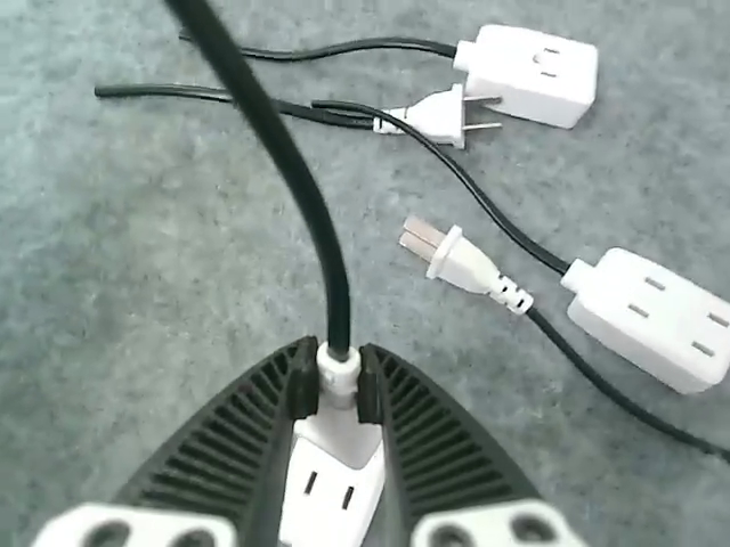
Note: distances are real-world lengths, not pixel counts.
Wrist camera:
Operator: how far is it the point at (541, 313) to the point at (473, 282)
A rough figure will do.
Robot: 1 inch.
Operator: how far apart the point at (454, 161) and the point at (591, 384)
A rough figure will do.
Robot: 4 inches.
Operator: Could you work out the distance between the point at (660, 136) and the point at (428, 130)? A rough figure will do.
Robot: 4 inches.
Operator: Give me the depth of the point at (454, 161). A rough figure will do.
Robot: 8 inches.
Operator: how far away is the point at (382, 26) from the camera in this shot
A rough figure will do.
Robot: 9 inches.
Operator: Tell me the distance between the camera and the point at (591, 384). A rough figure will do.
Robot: 7 inches.
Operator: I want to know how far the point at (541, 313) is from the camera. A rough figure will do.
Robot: 7 inches.
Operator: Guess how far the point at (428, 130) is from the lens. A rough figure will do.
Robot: 8 inches.
